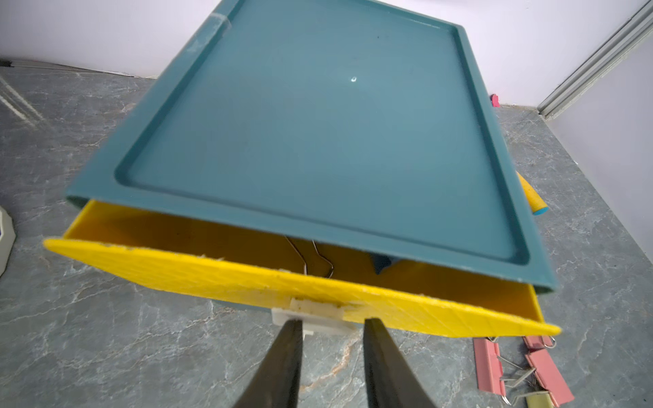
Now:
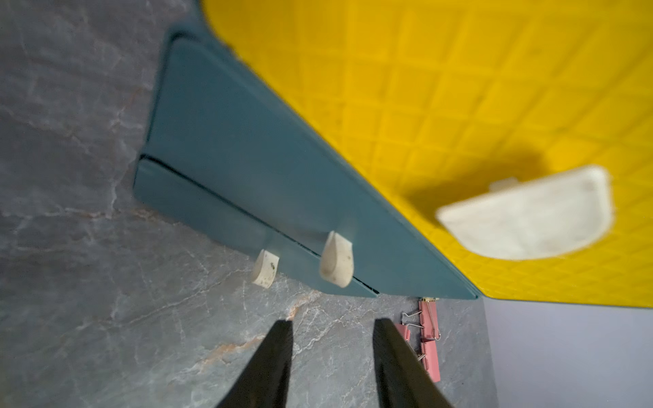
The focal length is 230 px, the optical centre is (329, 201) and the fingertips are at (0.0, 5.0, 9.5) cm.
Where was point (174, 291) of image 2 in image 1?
[255, 354]
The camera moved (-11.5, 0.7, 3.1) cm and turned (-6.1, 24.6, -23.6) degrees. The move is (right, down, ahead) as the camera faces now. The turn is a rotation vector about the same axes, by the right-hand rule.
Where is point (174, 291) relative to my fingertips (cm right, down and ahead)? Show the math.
Match in image 1: (255, 354)
Lens distortion: small
Corrected for the turn = (255, 354) rotated by (6.1, -24.6, 23.6) degrees = (57, 291)
Parallax in x = 57 - 174 = -117 px
Pixels from centre = 57 - 329 = -272 px
Depth = (focal length · move right - pixels from centre · move ahead) / parallax = (230 · (-11.5) - (-272) · 3.1) / (-117) = (-2645 - (-843.2)) / (-117) = -1801.8 / (-117) = 15.4 cm
Right of the camera ≈ -10.4 cm
Down from the camera ≈ 5.7 cm
Offset = (right, down, depth) - fingertips = (-10.4, 5.7, 15.4) - (0.0, 5.0, 9.5) = (-10.4, 0.7, 5.9) cm
Would closing now pinch that exact spot? no
